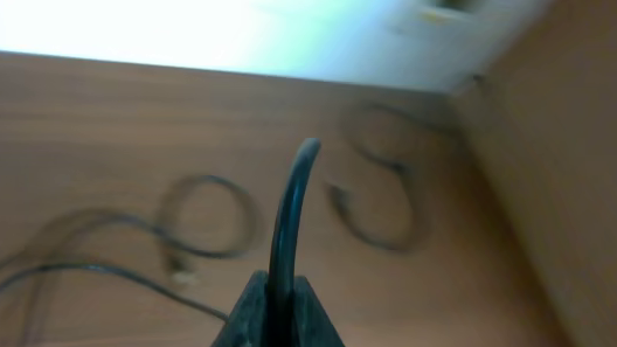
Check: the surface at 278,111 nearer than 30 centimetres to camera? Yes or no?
No.
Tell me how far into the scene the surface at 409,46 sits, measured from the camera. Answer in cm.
Depth: 66.8 centimetres.
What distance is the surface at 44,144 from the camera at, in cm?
Depth: 45.5 centimetres.
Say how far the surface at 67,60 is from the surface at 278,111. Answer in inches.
Close to 12.9 inches.
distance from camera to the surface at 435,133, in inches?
Roughly 29.1 inches from the viewpoint.
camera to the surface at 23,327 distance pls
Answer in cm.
35.8 centimetres from the camera.
